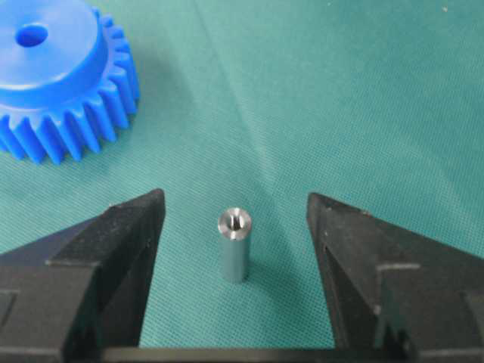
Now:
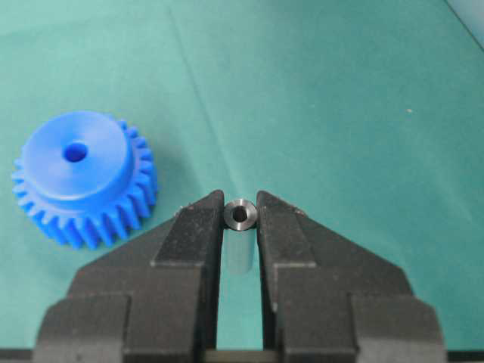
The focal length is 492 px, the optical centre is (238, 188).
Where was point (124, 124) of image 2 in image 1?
[98, 11]
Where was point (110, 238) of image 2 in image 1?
[78, 149]
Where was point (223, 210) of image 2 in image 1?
on the gripper
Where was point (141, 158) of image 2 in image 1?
[116, 49]
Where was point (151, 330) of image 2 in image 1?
on the gripper
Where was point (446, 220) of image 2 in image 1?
out of view
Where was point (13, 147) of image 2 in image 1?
out of view
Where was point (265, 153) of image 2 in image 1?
[270, 56]
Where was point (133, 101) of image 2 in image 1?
[112, 0]
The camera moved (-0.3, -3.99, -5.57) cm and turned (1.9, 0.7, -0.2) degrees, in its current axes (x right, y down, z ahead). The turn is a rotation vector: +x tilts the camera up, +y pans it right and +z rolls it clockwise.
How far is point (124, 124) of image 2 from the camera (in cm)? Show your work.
Same point in image 1: (98, 11)
Lens distortion: small
Without the rotation = (98, 11) rotated by (-1.9, -0.7, 0.2) degrees = (94, 28)
Shift in y = 28 - 124 = -96 px
Pixels from centre = 28 - 188 = -160 px
Depth = (focal length × move down - pixels from centre × move ahead) / shift = (492 × (-3.99) - (-160) × (-5.57)) / (-96) = (-1963.08 - 891.2) / (-96) = -2854.28 / (-96) = 29.7 cm
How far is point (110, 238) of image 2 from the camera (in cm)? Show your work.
Same point in image 1: (78, 149)
Lens distortion: small
Without the rotation = (78, 149) rotated by (-1.9, -0.7, 0.2) degrees = (72, 165)
Shift in y = 165 - 238 = -73 px
Pixels from centre = 165 - 188 = -23 px
Depth = (focal length × move down - pixels from centre × move ahead) / shift = (492 × (-3.99) - (-23) × (-5.57)) / (-73) = (-1963.08 - 128.11) / (-73) = -2091.19 / (-73) = 28.6 cm
